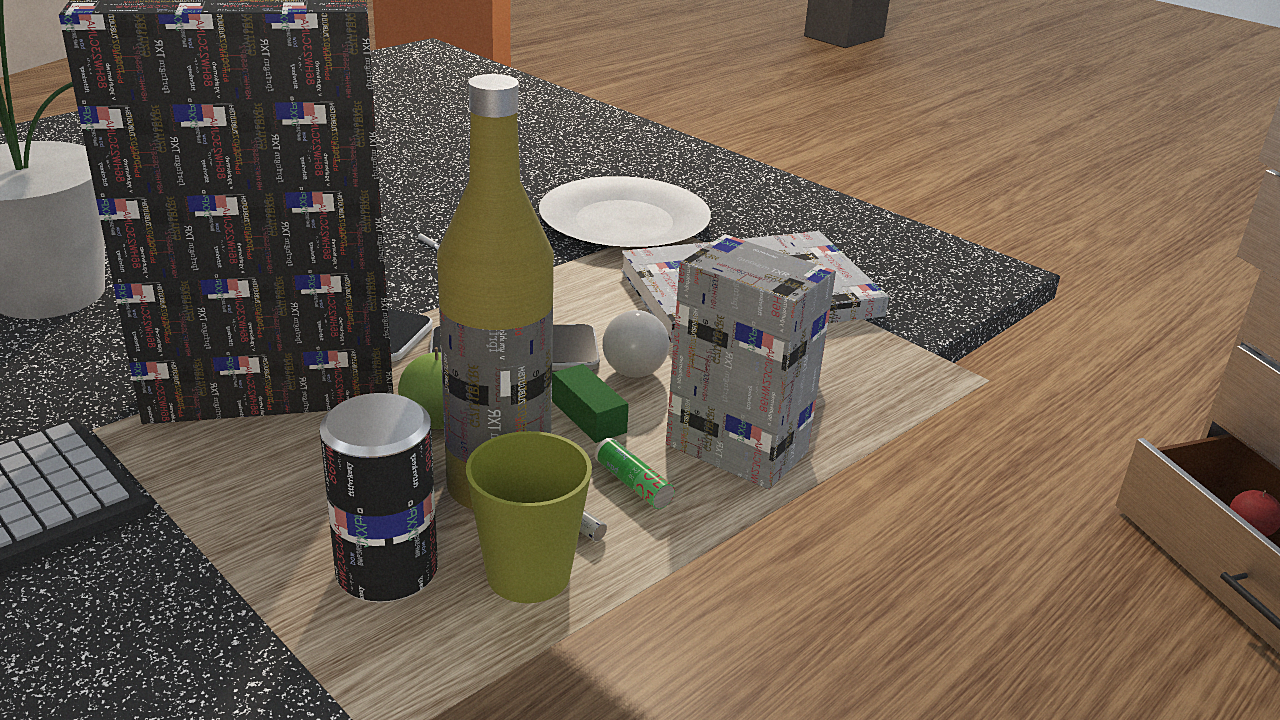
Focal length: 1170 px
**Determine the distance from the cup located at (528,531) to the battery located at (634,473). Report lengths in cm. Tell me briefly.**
Close to 15.3 cm.

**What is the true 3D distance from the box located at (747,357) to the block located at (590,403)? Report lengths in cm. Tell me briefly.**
approx 14.2 cm

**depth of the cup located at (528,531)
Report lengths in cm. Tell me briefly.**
I'd estimate 71.3 cm.

